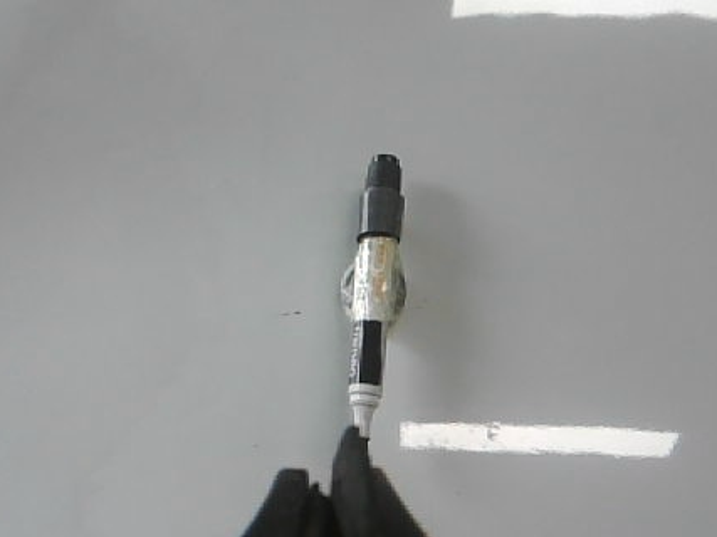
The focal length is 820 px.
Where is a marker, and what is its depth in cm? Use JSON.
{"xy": [371, 291], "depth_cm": 36.4}
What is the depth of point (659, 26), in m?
0.409
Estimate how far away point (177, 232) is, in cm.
39.1
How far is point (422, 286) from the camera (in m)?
0.384
